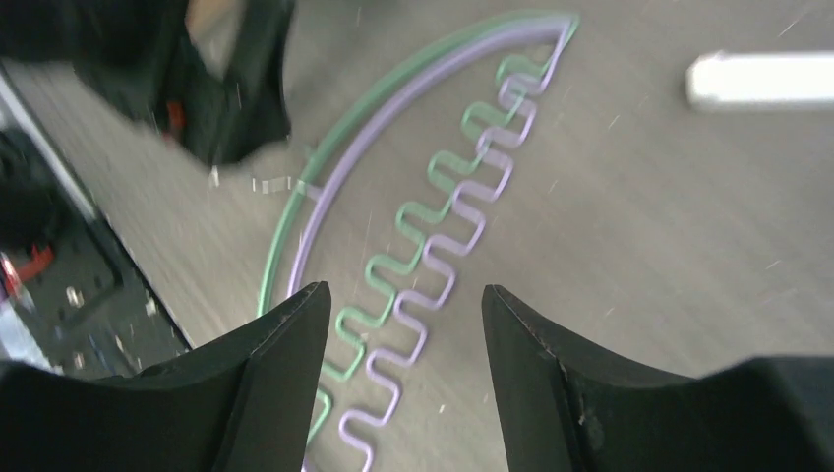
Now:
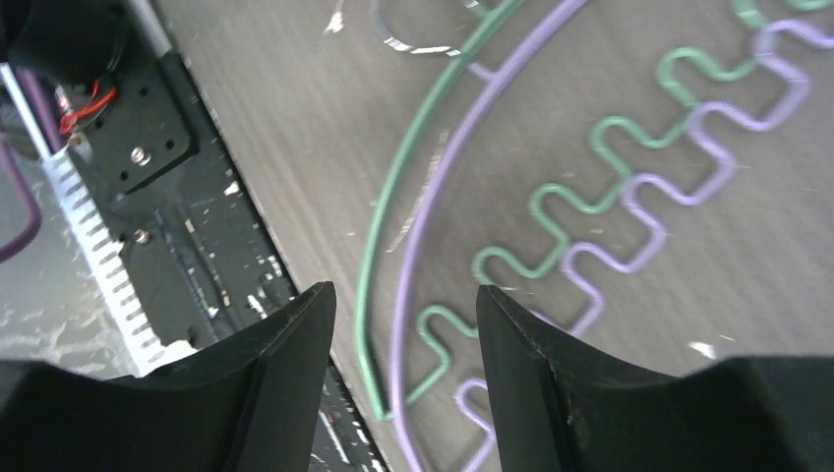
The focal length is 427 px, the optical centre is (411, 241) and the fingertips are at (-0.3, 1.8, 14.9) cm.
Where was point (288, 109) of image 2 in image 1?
[188, 239]
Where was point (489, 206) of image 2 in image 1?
[340, 278]
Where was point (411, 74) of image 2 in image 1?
[273, 202]
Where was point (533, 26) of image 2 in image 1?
[346, 154]
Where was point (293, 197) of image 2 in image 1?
[197, 301]
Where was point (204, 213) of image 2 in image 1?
[129, 329]
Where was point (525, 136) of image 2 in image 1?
[355, 226]
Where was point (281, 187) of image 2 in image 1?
[188, 295]
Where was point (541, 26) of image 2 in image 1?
[351, 153]
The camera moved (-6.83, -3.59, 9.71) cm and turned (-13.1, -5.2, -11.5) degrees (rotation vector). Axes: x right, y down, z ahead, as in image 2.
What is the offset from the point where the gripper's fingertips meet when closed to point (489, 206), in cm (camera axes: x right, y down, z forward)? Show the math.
Same point in image 1: (340, 278)
Lens distortion: small
Without the rotation = (340, 278) rotated by (13.1, 5.2, 11.5) degrees = (383, 170)
Disparity in x = 383 - 489 = -106 px
Pixels from centre = 383 - 411 = -28 px
Depth = (focal length * move right - pixels from centre * move ahead) / disparity = (427 * (-6.83) - (-28) * 9.71) / (-106) = (-2916.41 - (-271.88)) / (-106) = -2644.53 / (-106) = 24.9 cm
Right of the camera = (x - centre x) * depth / focal length = (489 - 411) * 24.9 / 427 = 4.5 cm
Down from the camera = (y - centre y) * depth / focal length = (206 - 241) * 24.9 / 427 = -2.0 cm
From the fingertips = (right, down, depth) - fingertips = (4.5, -2.0, 24.9) - (-0.3, 1.8, 14.9) = (4.8, -3.8, 10.0) cm
Would closing now pinch that exact spot? no
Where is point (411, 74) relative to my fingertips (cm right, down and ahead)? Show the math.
Same point in image 1: (273, 202)
Lens distortion: small
Without the rotation = (273, 202) rotated by (13.1, 5.2, 11.5) degrees = (329, 78)
Disparity in x = 329 - 411 = -82 px
Pixels from centre = 329 - 411 = -82 px
Depth = (focal length * move right - pixels from centre * move ahead) / disparity = (427 * (-6.83) - (-82) * 9.71) / (-82) = (-2916.41 - (-796.22)) / (-82) = -2120.19 / (-82) = 25.9 cm
Right of the camera = (x - centre x) * depth / focal length = (411 - 411) * 25.9 / 427 = 0.0 cm
Down from the camera = (y - centre y) * depth / focal length = (74 - 241) * 25.9 / 427 = -10.1 cm
From the fingertips = (right, down, depth) - fingertips = (0.0, -10.1, 25.9) - (-0.3, 1.8, 14.9) = (0.3, -11.9, 11.0) cm
Would closing now pinch that exact spot? no
